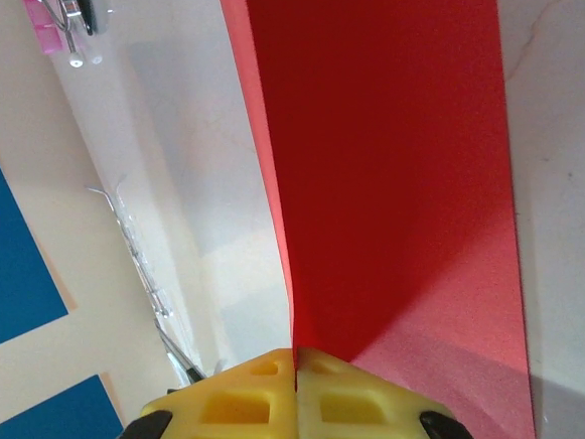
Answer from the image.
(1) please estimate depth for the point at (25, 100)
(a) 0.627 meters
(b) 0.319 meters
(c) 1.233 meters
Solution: a
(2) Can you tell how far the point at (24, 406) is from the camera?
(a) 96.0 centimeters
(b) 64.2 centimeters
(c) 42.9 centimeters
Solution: b
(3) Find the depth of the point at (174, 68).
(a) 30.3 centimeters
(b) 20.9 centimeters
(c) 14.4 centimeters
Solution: b
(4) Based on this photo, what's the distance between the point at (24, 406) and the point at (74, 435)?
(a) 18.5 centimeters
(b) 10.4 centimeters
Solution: b
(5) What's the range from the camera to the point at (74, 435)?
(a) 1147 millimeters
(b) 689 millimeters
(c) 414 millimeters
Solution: b
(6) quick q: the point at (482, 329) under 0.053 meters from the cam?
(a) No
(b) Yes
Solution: a
